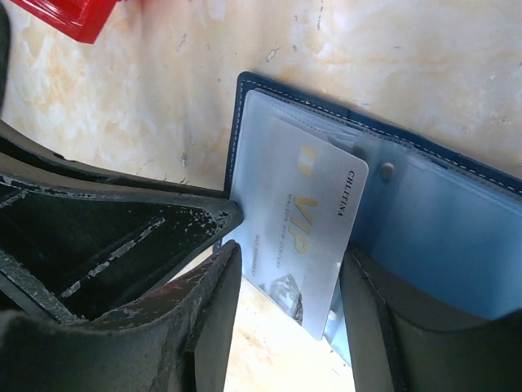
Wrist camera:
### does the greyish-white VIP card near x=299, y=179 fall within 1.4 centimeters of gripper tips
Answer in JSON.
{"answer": false}

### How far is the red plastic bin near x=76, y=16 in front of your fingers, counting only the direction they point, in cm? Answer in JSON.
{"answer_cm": 10.2}

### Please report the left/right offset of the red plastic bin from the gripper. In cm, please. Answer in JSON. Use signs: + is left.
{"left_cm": 10.9}

